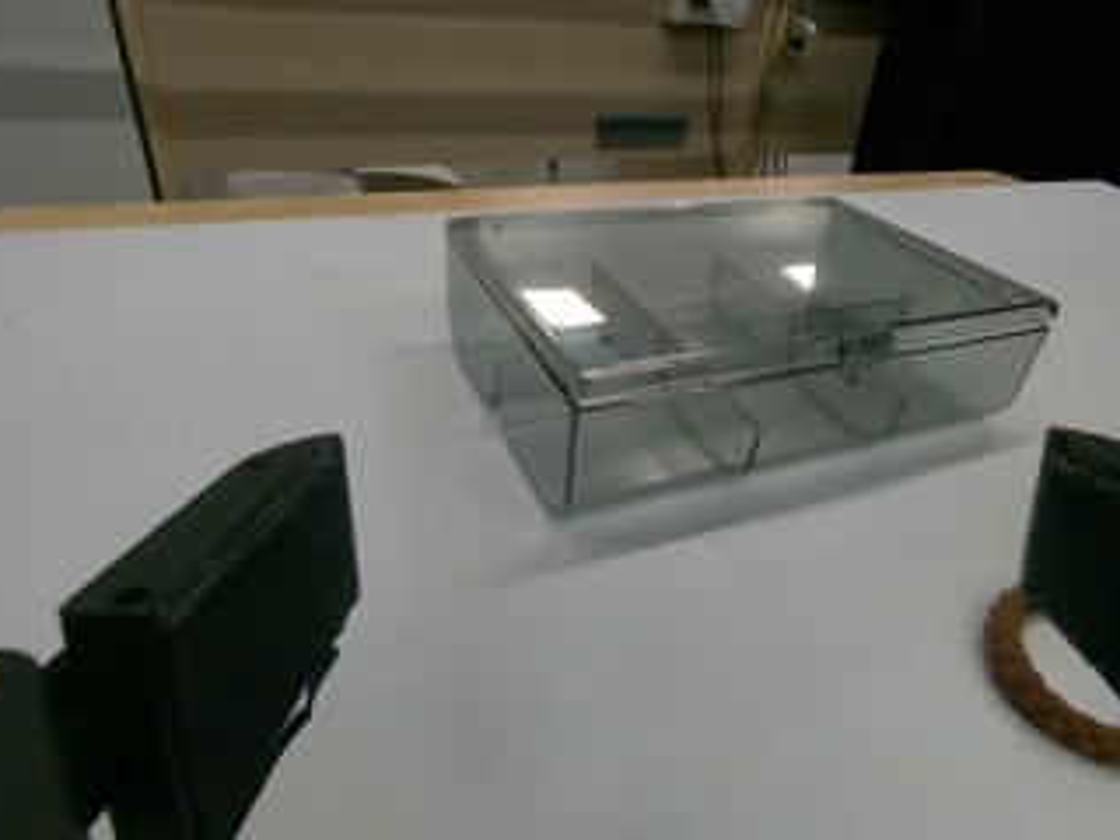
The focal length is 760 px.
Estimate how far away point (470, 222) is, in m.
0.273
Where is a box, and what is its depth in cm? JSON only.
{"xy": [652, 372], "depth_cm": 20.3}
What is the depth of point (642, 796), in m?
0.153
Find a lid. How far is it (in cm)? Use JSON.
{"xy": [782, 278], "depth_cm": 34.0}
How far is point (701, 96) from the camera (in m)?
1.545
